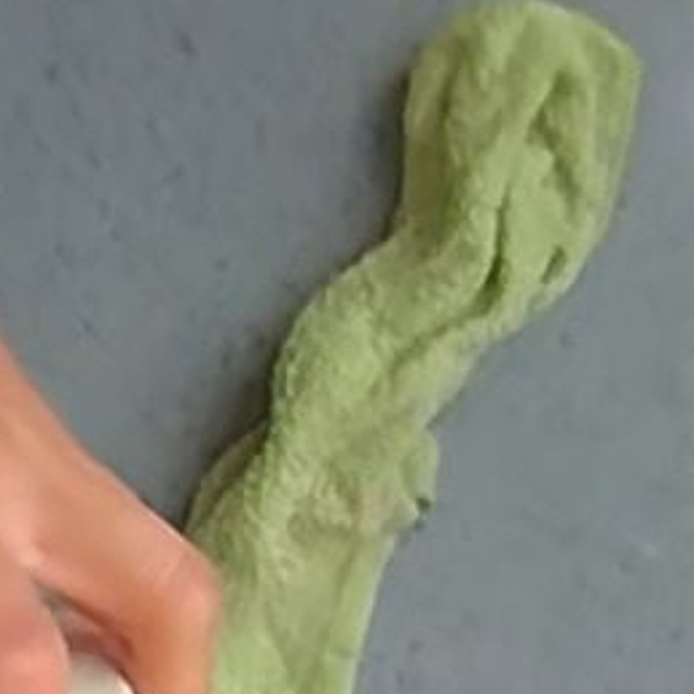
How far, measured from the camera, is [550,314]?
1.687 ft

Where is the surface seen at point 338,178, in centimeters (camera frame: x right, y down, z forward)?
(-0.2, -5.0, 51.4)

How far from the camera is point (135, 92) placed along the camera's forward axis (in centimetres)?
51.7

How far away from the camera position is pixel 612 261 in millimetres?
516

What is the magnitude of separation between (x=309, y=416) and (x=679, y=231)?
0.13 m

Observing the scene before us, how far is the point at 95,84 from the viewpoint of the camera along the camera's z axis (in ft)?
1.70

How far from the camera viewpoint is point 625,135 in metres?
0.51

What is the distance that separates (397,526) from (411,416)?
0.04 meters

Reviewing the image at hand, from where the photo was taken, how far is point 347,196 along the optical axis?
1.682 ft

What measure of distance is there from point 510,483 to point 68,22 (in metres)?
0.19

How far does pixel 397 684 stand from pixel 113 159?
17.1cm

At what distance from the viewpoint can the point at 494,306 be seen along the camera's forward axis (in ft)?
1.56

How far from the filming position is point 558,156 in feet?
1.63

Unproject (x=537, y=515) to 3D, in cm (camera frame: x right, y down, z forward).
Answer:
(5.3, 4.7, 50.1)

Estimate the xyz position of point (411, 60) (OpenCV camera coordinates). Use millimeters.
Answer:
(19, -85, 517)

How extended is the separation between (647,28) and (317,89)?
0.329 feet

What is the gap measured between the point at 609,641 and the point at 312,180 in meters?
0.15

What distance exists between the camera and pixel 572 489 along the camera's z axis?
503mm
